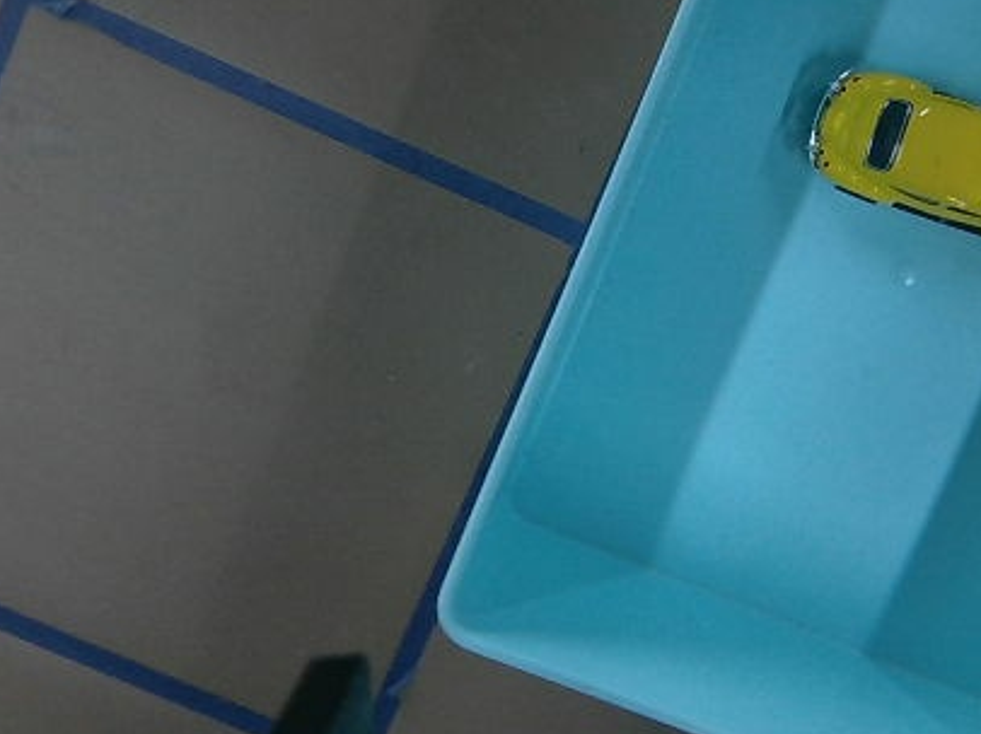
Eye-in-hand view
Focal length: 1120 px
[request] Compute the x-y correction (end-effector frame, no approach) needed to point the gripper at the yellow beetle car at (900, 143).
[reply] It needs 8.6 centimetres to the right and 7.6 centimetres up.
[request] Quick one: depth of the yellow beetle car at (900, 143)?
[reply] That's 40.1 centimetres.
